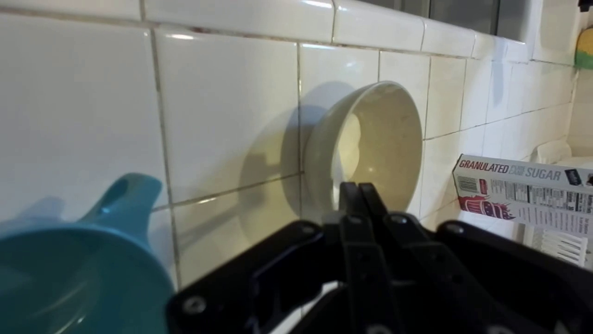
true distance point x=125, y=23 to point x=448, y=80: 15.7 inches
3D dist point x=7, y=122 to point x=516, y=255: 8.1 inches
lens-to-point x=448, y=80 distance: 17.7 inches
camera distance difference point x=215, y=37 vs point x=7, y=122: 2.4 inches
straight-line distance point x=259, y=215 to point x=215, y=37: 5.1 inches
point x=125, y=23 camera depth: 6.9 inches
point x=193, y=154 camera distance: 8.4 inches
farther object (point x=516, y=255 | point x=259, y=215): point x=259, y=215
